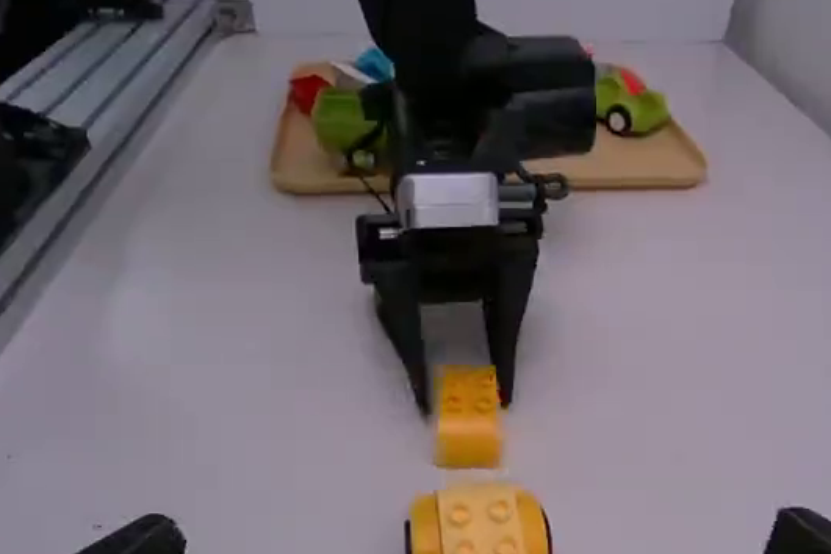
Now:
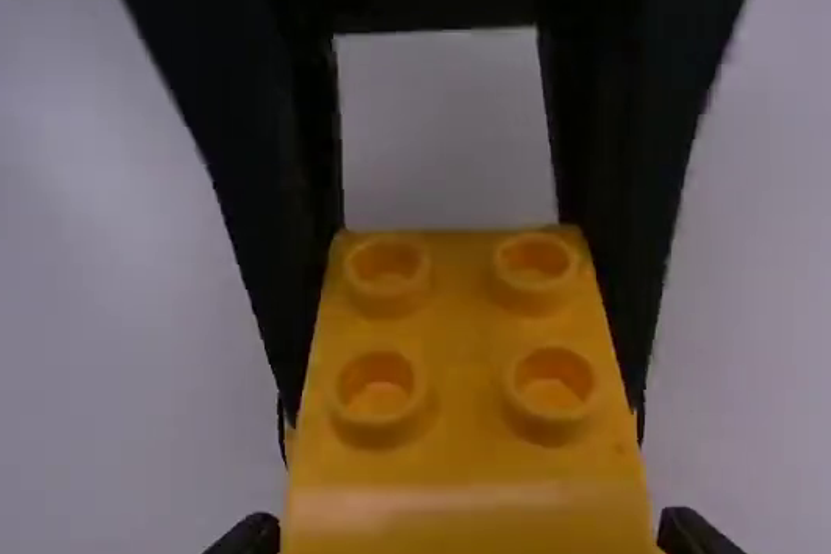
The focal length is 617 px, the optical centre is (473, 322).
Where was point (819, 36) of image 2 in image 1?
[676, 292]
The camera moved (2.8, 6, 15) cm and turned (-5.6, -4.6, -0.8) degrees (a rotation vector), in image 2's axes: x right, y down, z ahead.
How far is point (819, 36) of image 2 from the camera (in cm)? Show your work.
Same point in image 1: (676, 292)
Lens distortion: small
Corrected for the turn = (676, 292) rotated by (5.6, 4.6, 0.8) degrees = (736, 232)
Shift in y = 232 − 36 = 196 px
Pixels from centre = 232 − 322 = -90 px
Depth = (focal length × move down − pixels from centre × move ahead) ÷ shift = (617 × 6 − (-90) × 15) ÷ 196 = (3702 − (-1350)) ÷ 196 = 5052 ÷ 196 = 25.8 cm
